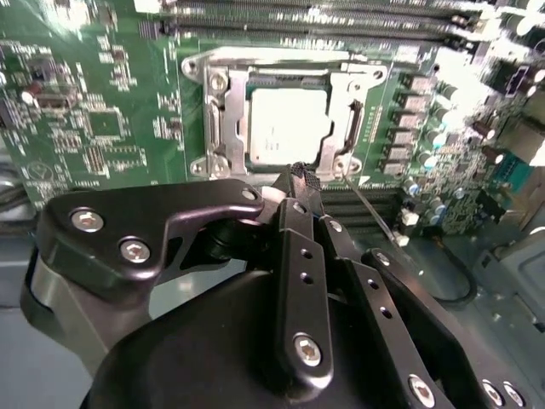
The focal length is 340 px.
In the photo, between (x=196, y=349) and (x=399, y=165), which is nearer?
(x=196, y=349)

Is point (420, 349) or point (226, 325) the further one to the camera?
point (420, 349)

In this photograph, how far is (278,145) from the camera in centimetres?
18.3

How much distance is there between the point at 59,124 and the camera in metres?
0.168

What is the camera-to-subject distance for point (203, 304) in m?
0.074

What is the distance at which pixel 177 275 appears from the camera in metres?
0.102

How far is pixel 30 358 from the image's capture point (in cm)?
16.3

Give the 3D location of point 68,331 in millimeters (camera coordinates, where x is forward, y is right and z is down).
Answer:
(70, -43, 27)

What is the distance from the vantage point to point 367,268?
0.103 metres

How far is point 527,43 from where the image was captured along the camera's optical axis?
17.4 cm

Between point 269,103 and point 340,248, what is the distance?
0.289ft

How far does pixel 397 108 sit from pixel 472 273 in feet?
0.417

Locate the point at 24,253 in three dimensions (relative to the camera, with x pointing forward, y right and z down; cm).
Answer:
(21.5, -16.0, 3.3)

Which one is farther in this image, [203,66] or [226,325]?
[203,66]

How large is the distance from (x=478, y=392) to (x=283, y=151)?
13.6cm

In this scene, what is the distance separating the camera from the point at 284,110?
0.172m

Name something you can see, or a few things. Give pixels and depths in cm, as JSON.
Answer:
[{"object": "thin locking lever", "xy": [370, 208], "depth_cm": 22.1}, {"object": "green motherboard", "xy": [102, 129], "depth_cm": 17.2}, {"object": "cpu cover", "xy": [340, 115], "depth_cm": 17.6}]

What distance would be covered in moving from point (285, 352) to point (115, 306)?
36 mm
